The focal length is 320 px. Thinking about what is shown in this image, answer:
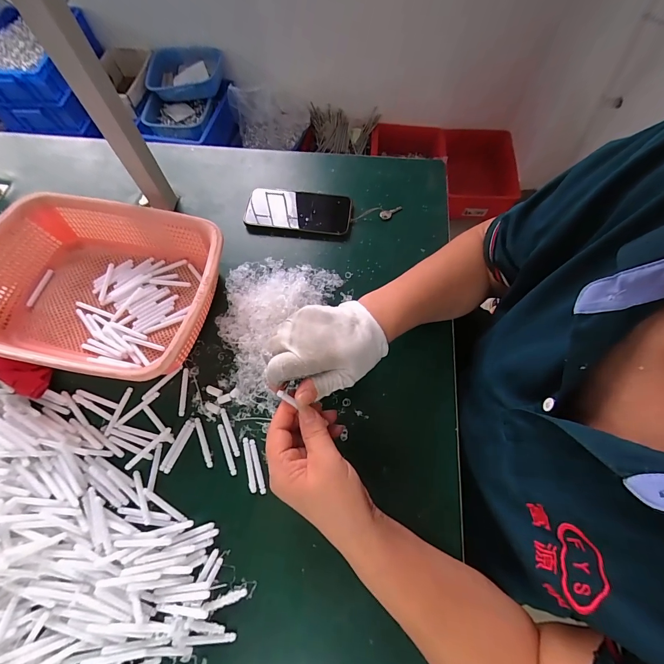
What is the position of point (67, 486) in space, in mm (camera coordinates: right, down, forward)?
(-284, 166, 343)

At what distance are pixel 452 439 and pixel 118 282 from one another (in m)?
0.558

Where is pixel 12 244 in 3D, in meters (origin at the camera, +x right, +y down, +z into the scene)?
(-0.414, -0.113, 0.413)

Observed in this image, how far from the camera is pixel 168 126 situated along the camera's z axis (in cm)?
118.9

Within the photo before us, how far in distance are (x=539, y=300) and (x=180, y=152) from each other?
1.883 ft

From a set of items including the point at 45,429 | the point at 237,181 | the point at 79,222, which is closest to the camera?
the point at 45,429

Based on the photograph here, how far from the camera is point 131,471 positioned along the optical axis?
359 mm

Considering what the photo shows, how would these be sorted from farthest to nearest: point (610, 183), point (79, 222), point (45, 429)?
1. point (79, 222)
2. point (45, 429)
3. point (610, 183)

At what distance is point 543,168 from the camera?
3.950 feet

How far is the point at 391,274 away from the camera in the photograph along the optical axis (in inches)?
18.00

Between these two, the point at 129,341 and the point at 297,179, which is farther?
the point at 297,179

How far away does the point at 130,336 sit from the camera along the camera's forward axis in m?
0.411

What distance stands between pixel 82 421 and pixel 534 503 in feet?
1.554

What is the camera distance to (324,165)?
0.536 m

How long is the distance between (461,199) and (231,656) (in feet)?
4.690

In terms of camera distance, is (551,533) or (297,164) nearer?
(551,533)

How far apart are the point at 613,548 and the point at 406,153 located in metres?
1.676

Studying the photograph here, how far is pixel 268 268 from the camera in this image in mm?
458

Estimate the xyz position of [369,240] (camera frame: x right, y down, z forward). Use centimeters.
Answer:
(5.7, -13.8, 48.0)

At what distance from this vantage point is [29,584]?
1.009 ft

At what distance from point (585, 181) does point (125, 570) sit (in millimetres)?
541

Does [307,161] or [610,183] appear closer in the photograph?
[610,183]

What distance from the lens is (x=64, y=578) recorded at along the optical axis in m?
0.310
